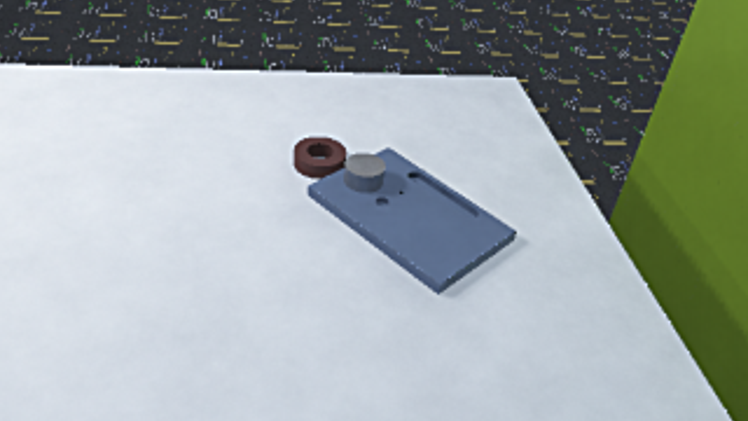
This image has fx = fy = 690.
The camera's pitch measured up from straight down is 51°.
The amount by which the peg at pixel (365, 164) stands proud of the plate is 0.023 m.
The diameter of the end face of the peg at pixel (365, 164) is 0.045 m.
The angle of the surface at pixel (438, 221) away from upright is 89°.
